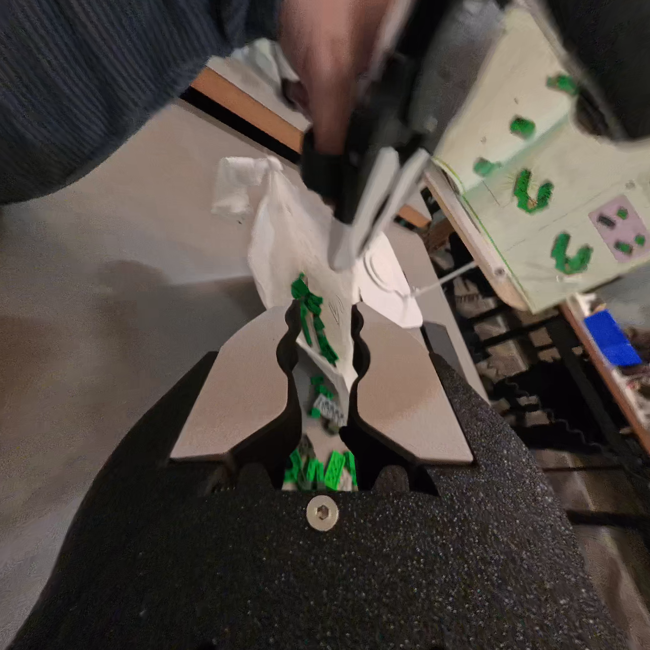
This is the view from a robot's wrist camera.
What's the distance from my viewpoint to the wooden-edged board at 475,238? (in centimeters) I'd estimate 36.1 centimeters.
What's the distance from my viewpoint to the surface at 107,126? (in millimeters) It's roughly 136 millimeters from the lens.
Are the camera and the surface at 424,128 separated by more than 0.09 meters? Yes.
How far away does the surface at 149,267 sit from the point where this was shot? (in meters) Roughly 0.241 meters.
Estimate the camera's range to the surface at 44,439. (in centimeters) About 16.0 centimeters from the camera.
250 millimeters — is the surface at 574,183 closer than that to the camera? No.
